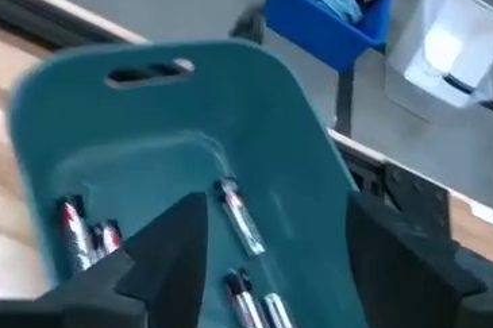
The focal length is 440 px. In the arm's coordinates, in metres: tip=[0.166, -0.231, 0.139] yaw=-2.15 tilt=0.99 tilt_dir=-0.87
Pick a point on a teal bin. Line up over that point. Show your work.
Teal bin: pixel (141, 120)
Going straight down, the gripper lands at: (144, 314)
Offset right in the image ≈ -0.017 m
Offset up in the image ≈ 0.098 m
Image right, in the arm's axes = (cos(yaw), sin(yaw)) = (cos(-2.15), sin(-2.15)) = (-0.547, -0.837)
Image up, in the arm's axes = (-sin(yaw), cos(yaw)) = (0.837, -0.547)
Move = offset right * image right + offset up * image up = -0.017 * (-0.547, -0.837) + 0.098 * (0.837, -0.547) = (0.091, -0.039) m
Goal = tip + move = (0.166, -0.231) + (0.091, -0.039) = (0.257, -0.270) m
Length of the move = sqrt(0.091^2 + (-0.039)^2) = 0.099 m
Already lined up (within 0.02 m)? 0.099 >= 0.02, so no
